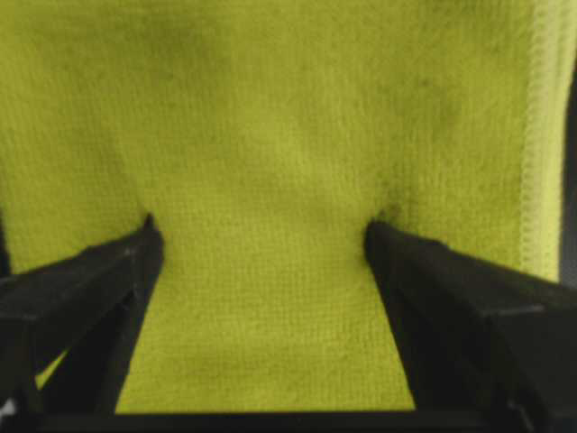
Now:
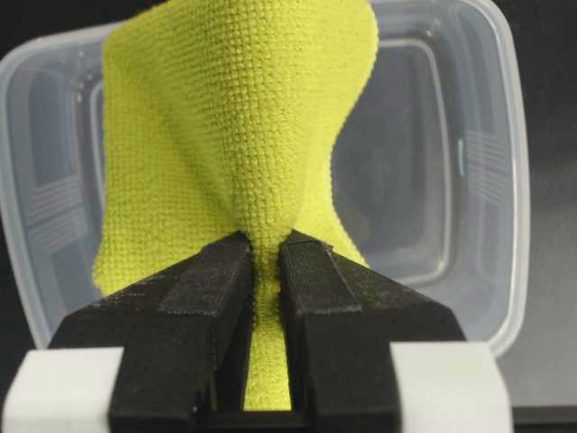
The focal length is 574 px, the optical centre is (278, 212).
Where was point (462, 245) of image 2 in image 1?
out of view
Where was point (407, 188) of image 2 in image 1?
out of view
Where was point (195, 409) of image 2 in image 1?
on the gripper
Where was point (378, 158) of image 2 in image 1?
out of view
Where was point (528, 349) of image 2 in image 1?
out of view
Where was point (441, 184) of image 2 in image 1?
out of view
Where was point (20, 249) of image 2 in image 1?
out of view
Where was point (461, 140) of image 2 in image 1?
out of view
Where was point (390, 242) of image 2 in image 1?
out of view
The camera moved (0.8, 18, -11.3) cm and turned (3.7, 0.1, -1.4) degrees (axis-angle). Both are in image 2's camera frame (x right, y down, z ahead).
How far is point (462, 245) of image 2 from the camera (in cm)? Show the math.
Same point in image 1: out of view, so can't triangulate
Depth by eye: about 29.2 cm
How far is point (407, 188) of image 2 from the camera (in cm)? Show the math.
Same point in image 1: out of view, so can't triangulate
Depth by eye: about 29.3 cm
